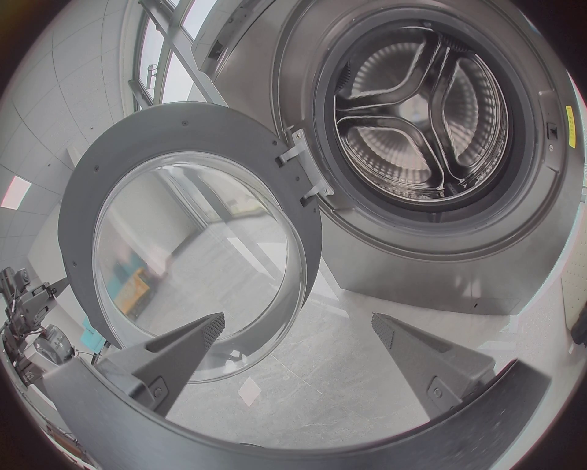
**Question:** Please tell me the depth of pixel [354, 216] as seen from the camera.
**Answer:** 0.299 m

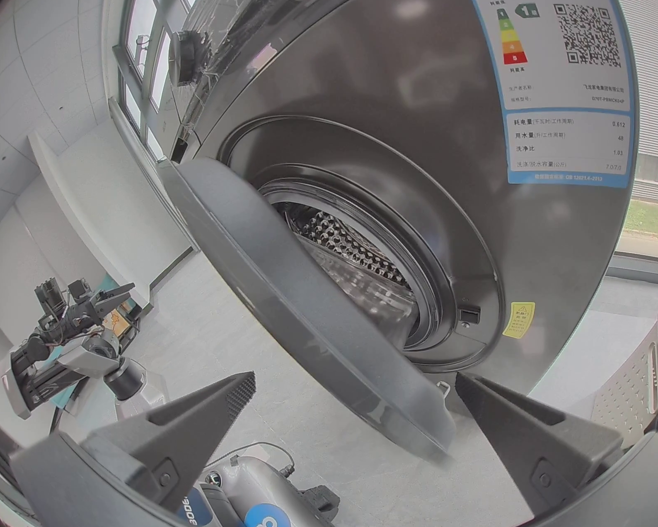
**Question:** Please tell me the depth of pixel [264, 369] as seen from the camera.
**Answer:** 0.849 m

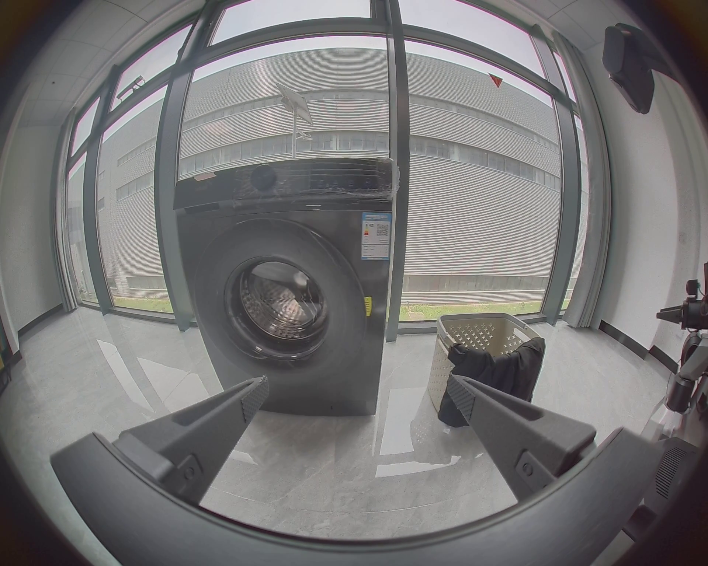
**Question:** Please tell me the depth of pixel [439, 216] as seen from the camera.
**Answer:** 1.047 m

